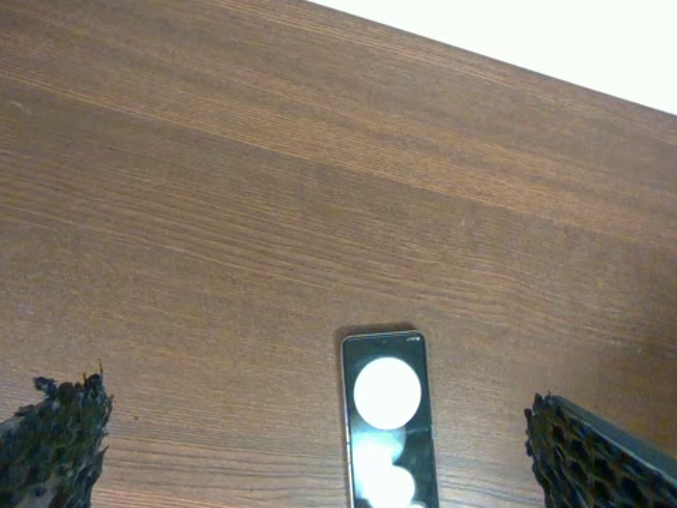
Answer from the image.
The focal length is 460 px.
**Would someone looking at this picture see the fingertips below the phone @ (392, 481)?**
no

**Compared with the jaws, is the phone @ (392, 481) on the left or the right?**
right

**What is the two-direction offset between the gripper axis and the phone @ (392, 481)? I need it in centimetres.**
right by 5cm and down by 25cm

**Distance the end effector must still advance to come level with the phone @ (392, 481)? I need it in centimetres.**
18cm

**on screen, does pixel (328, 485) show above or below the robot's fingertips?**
below

